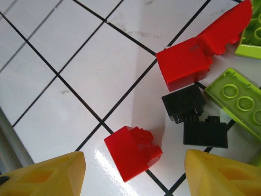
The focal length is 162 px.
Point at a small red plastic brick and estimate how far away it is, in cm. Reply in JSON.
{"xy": [132, 153], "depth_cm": 10.6}
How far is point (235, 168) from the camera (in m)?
0.069
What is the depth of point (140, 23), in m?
0.205
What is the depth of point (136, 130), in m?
0.122
